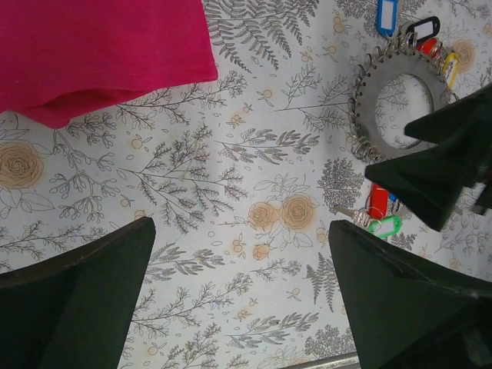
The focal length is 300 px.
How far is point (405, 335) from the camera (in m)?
0.081
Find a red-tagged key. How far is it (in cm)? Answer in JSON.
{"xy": [380, 196], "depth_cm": 34.8}
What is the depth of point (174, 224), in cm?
28.6
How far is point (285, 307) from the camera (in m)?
0.333
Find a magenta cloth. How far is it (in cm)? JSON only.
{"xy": [79, 57], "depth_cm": 21.9}
